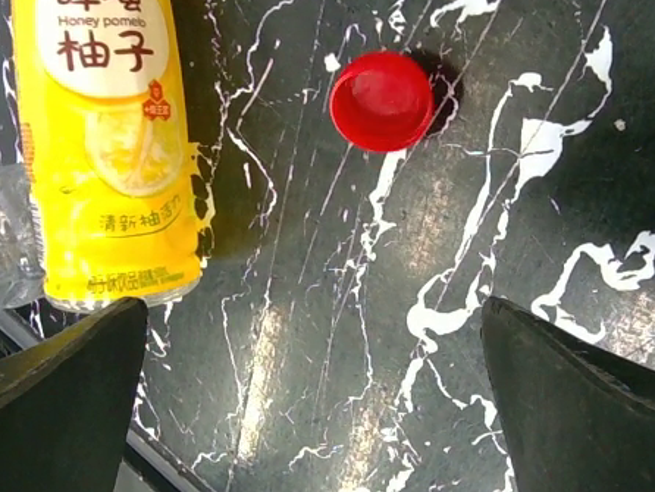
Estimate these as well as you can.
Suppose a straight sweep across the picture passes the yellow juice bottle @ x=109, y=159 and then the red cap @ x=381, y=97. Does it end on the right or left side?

right

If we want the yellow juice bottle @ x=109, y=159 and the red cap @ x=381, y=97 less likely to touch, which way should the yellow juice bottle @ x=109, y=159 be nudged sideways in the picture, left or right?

left

